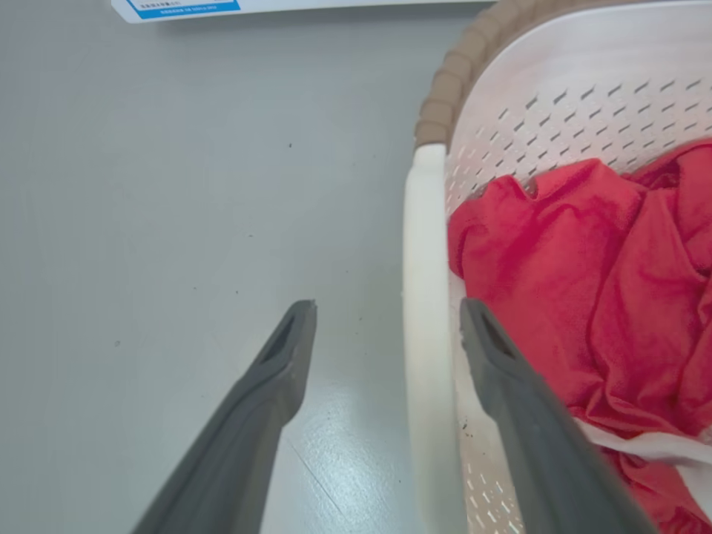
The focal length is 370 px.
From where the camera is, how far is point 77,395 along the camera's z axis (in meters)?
0.26

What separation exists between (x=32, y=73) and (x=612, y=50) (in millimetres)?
391

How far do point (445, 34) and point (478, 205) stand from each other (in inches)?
5.51

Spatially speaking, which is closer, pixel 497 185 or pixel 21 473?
pixel 497 185

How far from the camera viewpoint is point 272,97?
266mm

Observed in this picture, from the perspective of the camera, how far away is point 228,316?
0.26 m

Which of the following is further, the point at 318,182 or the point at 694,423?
the point at 318,182

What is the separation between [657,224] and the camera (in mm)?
178

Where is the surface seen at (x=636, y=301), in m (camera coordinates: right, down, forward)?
(0.151, 0.019, 0.181)

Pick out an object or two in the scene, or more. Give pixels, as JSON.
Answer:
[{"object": "blue label", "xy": [181, 8]}]

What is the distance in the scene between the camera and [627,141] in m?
0.18

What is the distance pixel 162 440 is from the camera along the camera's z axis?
0.834 ft

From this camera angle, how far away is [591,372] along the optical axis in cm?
19.3

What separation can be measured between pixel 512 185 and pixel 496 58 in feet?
0.38

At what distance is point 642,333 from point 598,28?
152mm

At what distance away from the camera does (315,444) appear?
0.24 meters

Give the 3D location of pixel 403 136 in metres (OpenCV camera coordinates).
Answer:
(0.034, -0.093, 0.254)
